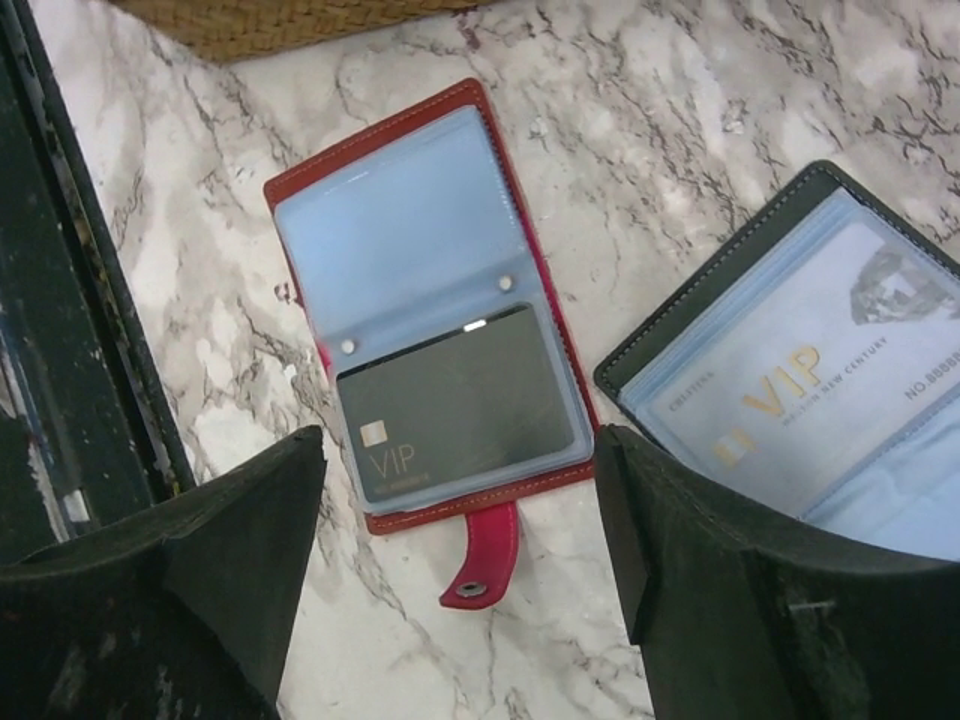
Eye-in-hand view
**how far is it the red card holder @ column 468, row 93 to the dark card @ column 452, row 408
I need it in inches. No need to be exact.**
They're about 5 inches apart.

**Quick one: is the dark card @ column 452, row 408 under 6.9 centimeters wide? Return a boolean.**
true

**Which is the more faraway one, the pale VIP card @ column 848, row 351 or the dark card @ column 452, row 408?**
Probably the dark card.

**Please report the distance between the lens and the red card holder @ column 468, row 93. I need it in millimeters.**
Approximately 227 millimeters.

